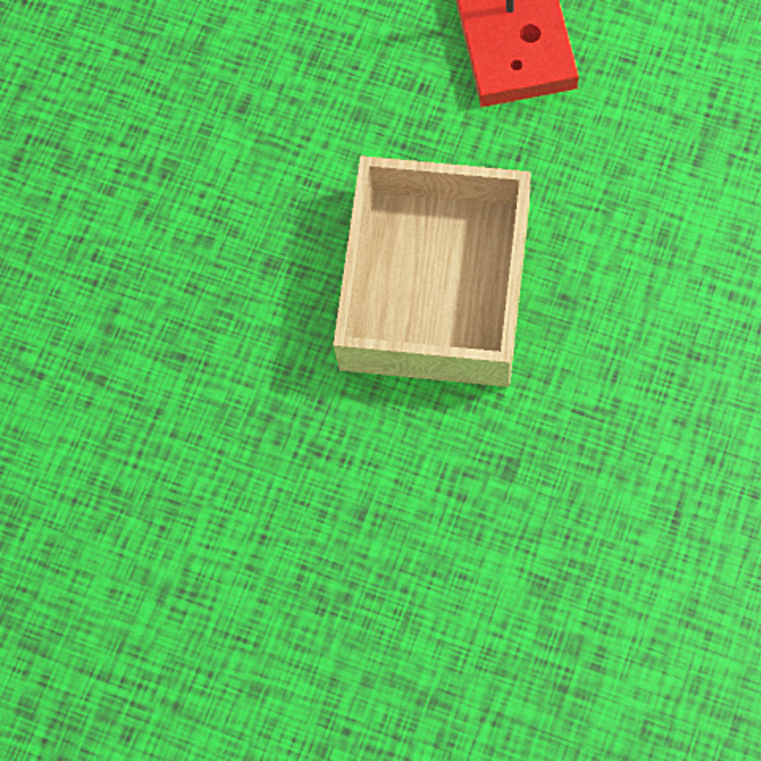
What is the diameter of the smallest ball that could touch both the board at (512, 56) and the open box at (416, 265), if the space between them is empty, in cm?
4.5 centimeters
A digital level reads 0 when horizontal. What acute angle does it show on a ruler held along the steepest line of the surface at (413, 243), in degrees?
0 deg
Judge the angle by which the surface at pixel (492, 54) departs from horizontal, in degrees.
0 deg
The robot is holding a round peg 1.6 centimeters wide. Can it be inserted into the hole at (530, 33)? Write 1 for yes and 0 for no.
0
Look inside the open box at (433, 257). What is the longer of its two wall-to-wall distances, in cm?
7.9 centimeters
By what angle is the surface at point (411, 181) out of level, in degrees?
90 deg
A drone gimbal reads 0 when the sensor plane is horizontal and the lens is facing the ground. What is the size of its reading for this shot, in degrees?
20 deg
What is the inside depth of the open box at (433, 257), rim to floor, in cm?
2.7 centimeters
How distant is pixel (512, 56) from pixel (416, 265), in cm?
10.9 centimeters
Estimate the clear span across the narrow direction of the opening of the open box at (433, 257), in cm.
6.5 centimeters
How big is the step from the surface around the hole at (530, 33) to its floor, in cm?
0.8 centimeters
